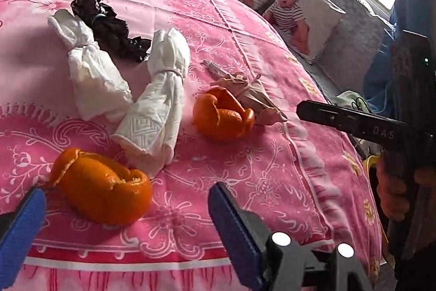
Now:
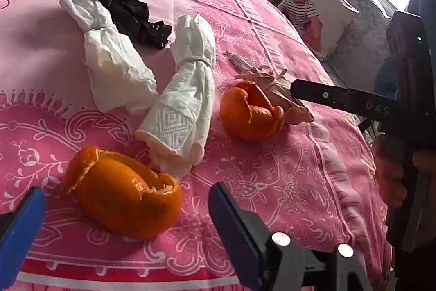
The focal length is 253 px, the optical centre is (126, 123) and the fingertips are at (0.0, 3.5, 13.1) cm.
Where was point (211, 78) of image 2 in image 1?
[180, 87]
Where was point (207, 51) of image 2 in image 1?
[178, 62]
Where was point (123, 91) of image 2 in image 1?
[102, 101]
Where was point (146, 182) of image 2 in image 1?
[119, 176]
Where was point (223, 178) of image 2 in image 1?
[195, 174]
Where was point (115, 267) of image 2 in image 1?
[95, 250]
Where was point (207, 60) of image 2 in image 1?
[178, 70]
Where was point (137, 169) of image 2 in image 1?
[112, 166]
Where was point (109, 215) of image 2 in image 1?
[87, 204]
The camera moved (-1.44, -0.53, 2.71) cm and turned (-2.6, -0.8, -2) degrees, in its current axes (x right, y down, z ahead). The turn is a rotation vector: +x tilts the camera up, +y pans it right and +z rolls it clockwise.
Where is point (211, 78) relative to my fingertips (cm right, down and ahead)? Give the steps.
Same point in image 1: (180, 87)
Lens distortion: too large to triangulate
Depth by eye ≈ 19.0 cm
Right of the camera ≈ 6.7 cm
Down from the camera ≈ -3.5 cm
Offset = (right, down, depth) − fingertips = (6.7, -3.5, 19.0) − (0.0, 3.5, 13.1) = (6.7, -7.0, 5.9) cm
Between the fingers? no
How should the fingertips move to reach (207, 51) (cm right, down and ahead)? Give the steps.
Same point in image 1: (178, 62)
Lens distortion: too large to triangulate
Depth by eye ≈ 20.7 cm
Right of the camera ≈ 7.1 cm
Down from the camera ≈ -6.3 cm
Offset = (right, down, depth) − fingertips = (7.1, -6.3, 20.7) − (0.0, 3.5, 13.1) = (7.1, -9.8, 7.6) cm
Between the fingers? no
